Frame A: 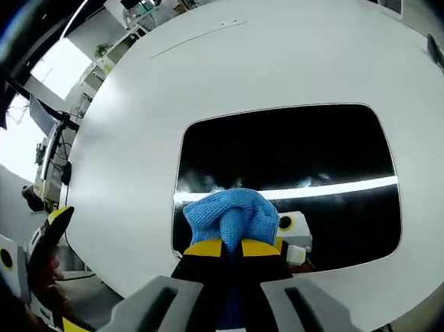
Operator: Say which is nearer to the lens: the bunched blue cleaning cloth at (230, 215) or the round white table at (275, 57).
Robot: The bunched blue cleaning cloth.
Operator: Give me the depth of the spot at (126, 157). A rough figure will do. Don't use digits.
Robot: Twenty-four centimetres.
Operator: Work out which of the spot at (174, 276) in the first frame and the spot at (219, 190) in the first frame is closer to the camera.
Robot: The spot at (174, 276) in the first frame.
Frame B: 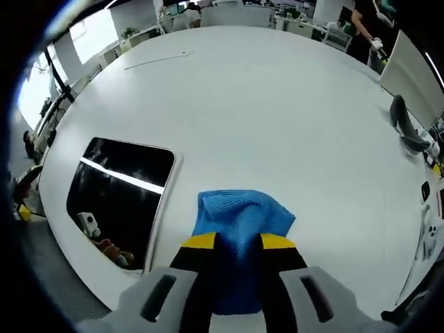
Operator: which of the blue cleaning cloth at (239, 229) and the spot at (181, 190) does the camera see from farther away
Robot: The spot at (181, 190).
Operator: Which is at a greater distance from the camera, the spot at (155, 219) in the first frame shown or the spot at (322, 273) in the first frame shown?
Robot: The spot at (155, 219) in the first frame shown.
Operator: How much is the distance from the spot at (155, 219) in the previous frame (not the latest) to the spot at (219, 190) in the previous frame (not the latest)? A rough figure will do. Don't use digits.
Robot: Nine centimetres.
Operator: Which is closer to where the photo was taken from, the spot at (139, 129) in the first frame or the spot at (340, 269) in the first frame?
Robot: The spot at (340, 269) in the first frame.
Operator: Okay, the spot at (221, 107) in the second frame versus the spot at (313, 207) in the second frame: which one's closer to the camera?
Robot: The spot at (313, 207) in the second frame.
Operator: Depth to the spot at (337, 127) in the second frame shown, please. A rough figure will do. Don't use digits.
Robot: Nineteen centimetres.
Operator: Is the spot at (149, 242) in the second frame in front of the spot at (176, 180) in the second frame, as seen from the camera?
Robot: Yes.
